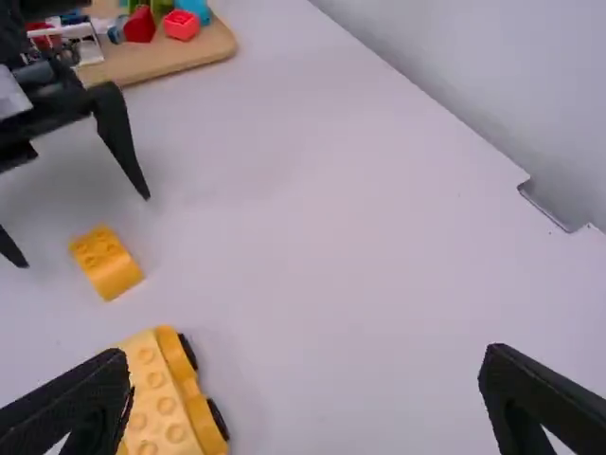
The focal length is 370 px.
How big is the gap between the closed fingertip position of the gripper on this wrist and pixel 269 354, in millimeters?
178

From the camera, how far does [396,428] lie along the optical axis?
9.47 inches

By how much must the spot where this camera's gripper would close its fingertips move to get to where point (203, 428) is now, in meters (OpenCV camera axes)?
(-0.058, 0.076, 0.113)

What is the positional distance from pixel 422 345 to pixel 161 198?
0.254 meters

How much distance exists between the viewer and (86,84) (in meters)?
0.419

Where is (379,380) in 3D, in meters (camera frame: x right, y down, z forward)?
(0.052, 0.103, 0.257)

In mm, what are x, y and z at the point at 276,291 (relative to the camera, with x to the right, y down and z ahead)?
(-21, 47, 291)

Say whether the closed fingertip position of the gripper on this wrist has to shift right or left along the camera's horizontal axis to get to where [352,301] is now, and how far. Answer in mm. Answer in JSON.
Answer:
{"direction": "right", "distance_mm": 37}

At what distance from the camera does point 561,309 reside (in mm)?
296

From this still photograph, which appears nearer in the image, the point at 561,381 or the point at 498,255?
the point at 561,381

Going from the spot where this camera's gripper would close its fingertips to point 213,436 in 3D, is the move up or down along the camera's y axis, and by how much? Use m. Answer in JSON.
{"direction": "down", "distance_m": 0.081}

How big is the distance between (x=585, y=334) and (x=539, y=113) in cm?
21.7

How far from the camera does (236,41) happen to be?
46.8 cm

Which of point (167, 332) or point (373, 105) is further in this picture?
point (373, 105)

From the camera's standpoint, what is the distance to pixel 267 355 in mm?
263

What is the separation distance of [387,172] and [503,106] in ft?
0.509

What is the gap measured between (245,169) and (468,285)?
227 mm

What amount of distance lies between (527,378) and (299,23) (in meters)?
0.564

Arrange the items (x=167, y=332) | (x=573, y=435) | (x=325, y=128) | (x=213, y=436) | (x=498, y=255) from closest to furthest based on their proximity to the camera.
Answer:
(x=573, y=435) < (x=213, y=436) < (x=167, y=332) < (x=498, y=255) < (x=325, y=128)

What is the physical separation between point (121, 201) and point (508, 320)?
341 millimetres

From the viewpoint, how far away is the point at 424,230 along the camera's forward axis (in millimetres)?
332

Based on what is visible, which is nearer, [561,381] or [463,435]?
[561,381]

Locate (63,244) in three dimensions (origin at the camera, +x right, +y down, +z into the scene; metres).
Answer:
(-0.199, 0.010, 0.305)

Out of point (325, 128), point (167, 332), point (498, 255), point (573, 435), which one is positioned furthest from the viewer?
point (325, 128)

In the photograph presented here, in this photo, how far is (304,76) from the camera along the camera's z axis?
1.498ft

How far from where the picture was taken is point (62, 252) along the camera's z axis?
0.985 feet

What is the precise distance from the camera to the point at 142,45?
0.470 metres
